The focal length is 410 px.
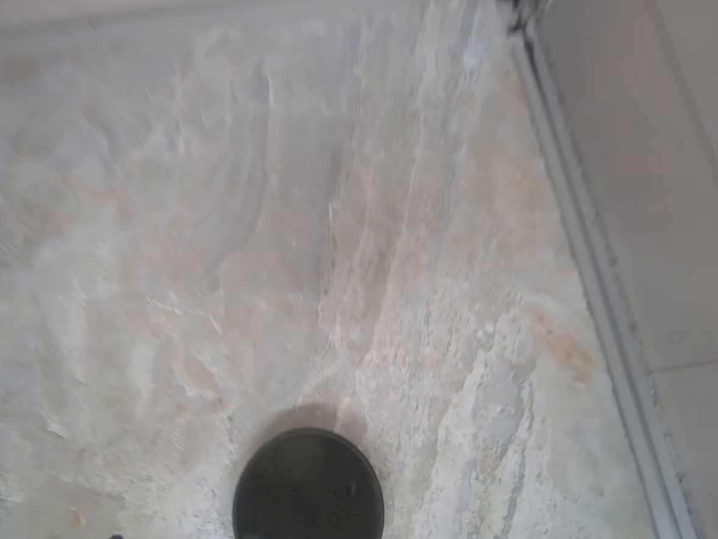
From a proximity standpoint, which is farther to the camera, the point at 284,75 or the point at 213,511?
the point at 284,75

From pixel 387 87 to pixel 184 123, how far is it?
153mm

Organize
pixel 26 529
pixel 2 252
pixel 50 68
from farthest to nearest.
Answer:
pixel 50 68 → pixel 2 252 → pixel 26 529

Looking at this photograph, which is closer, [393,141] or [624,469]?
[624,469]

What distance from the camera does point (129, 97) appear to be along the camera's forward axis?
1.004ft

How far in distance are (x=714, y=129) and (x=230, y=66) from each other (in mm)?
322

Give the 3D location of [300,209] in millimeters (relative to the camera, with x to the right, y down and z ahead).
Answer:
(-42, -37, 292)

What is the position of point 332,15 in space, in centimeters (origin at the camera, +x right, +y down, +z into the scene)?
(-2.4, -18.3, 35.1)

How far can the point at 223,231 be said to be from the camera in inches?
11.02

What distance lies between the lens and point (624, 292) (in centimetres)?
34.9

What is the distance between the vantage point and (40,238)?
0.263 meters

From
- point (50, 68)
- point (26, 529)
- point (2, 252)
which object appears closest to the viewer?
point (26, 529)

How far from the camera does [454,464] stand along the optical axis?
0.248m

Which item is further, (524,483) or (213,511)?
(524,483)

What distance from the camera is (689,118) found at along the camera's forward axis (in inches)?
11.69

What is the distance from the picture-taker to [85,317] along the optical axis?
0.819 feet

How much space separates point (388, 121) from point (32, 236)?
26.0 centimetres

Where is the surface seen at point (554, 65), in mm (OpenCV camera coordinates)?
(169, -162, 403)

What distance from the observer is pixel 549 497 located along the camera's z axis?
0.248 meters

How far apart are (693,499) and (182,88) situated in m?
0.466

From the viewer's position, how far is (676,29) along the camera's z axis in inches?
11.89

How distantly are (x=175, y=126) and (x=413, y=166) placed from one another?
0.572 feet

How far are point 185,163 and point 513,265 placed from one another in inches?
9.43
